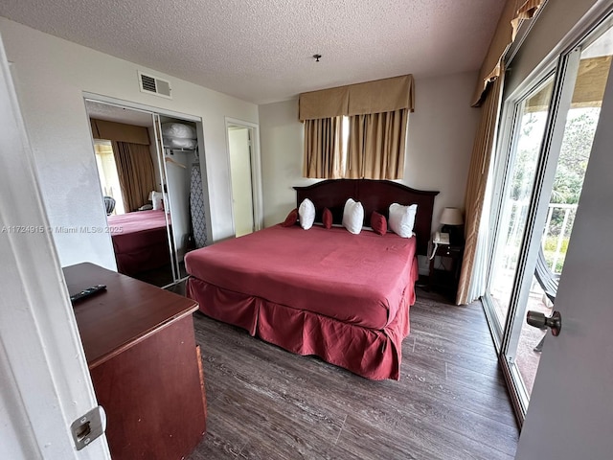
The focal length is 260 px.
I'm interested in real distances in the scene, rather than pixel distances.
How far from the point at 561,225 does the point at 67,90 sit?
4122 mm

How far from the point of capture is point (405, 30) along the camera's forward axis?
2.05 metres

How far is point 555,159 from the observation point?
59.6 inches

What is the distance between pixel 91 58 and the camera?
229 centimetres

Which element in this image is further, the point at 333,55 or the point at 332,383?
the point at 333,55

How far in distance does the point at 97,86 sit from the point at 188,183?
1387mm

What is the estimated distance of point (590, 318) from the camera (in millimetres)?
625

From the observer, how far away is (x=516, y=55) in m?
2.15

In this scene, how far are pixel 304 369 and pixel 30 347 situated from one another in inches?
68.4

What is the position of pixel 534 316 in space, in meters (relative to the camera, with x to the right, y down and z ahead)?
(0.70, 0.27, 0.78)

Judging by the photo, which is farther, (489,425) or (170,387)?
(489,425)

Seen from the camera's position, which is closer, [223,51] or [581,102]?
[581,102]

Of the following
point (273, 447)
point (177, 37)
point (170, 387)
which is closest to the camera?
point (170, 387)

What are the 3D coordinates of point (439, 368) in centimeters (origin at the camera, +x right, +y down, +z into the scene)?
(95, 99, 183)

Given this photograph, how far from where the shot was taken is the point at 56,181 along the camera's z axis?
7.02ft

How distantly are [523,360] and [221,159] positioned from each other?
150 inches

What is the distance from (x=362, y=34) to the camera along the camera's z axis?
2.11 meters

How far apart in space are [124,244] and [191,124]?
5.69 ft

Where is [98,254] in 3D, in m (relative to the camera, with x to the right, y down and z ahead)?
(-1.99, 0.23, 2.45)

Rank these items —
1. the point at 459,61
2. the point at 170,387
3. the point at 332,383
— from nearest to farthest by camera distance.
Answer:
the point at 170,387
the point at 332,383
the point at 459,61

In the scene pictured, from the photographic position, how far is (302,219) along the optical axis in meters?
3.44

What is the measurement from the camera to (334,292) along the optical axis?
5.77ft

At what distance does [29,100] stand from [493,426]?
384cm
